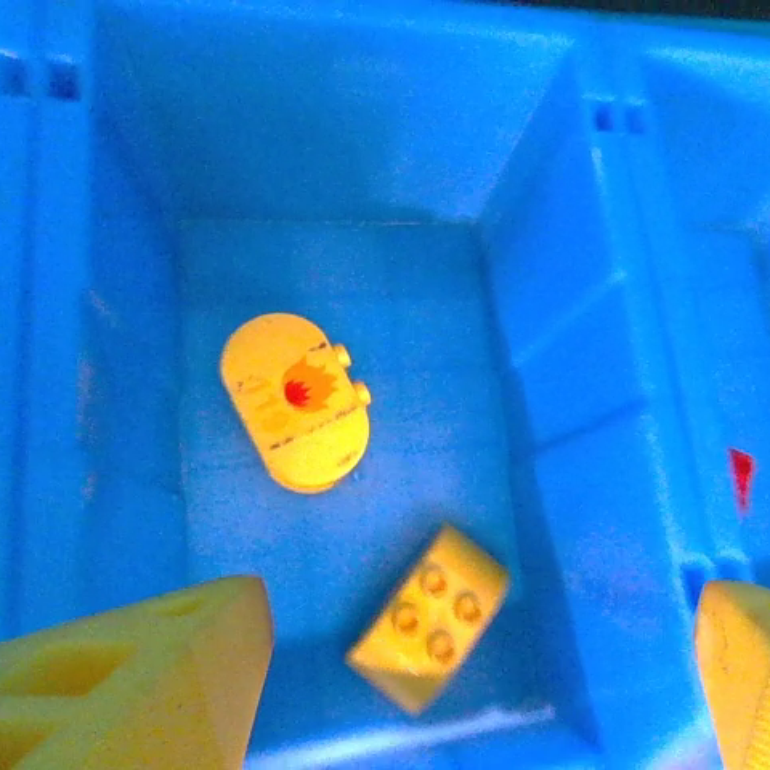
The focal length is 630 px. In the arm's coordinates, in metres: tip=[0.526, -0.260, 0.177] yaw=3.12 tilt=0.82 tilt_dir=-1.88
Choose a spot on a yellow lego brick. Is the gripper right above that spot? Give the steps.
Yellow lego brick: at (429, 618)
Going straight down, the gripper lands at: (363, 590)
Gap right in the picture ≈ 0.021 m
Gap up in the picture ≈ -0.009 m
Picture right, in the arm's axes = (cos(yaw), sin(yaw)) = (cos(3.12), sin(3.12)) = (-1.000, 0.022)
Picture up, in the arm's axes = (-sin(yaw), cos(yaw)) = (-0.022, -1.000)
Move = gap right × picture right + gap up × picture up = 0.021 × (-1.000, 0.022) + (-0.009) × (-0.022, -1.000) = (-0.021, 0.009) m
Target = tip + move = (0.526, -0.260) + (-0.021, 0.009) = (0.505, -0.251) m
Length of the move = √((-0.021)² + 0.009²) = 0.023 m
Lined up (within 0.02 m)? 0.023 ≥ 0.02, so no
